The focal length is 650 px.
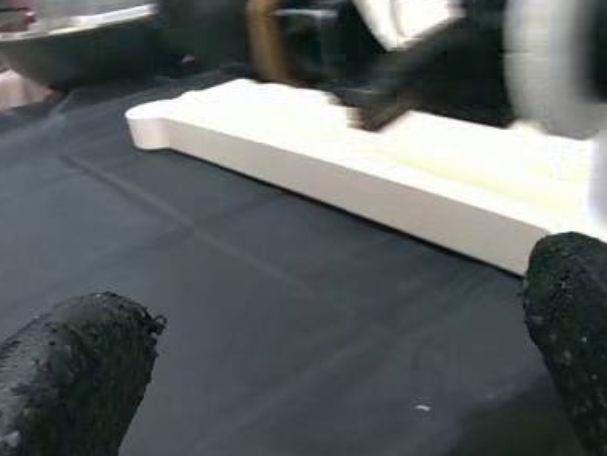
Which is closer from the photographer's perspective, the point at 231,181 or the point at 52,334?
the point at 52,334

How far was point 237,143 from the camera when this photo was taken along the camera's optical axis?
498mm

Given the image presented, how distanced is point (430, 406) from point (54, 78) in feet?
2.551

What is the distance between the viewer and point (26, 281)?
39.6 centimetres

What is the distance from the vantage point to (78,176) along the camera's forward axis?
55.1cm

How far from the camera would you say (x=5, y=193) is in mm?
534

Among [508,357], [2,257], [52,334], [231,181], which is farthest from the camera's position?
[231,181]

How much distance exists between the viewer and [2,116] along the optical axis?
2.517 ft

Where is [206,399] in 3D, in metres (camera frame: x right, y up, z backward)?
(-0.042, -0.074, -0.278)

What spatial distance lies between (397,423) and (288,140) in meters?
0.263

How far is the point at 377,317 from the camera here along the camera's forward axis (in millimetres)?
316

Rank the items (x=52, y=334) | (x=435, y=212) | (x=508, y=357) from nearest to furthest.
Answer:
(x=52, y=334), (x=508, y=357), (x=435, y=212)

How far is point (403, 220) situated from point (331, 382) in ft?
0.440

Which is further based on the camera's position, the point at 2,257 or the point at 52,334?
the point at 2,257

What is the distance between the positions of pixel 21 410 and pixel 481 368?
23.7cm

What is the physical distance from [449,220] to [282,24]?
18.4 centimetres

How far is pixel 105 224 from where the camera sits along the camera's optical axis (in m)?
0.456

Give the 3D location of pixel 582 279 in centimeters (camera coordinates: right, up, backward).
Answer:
(3.6, -0.7, -8.4)

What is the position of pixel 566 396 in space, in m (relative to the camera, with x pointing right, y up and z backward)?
(0.036, -0.023, -0.087)

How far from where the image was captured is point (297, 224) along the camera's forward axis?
41.7cm

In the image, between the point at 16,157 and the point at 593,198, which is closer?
the point at 593,198

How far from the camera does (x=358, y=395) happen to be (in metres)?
0.268

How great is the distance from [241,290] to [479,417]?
15.3cm
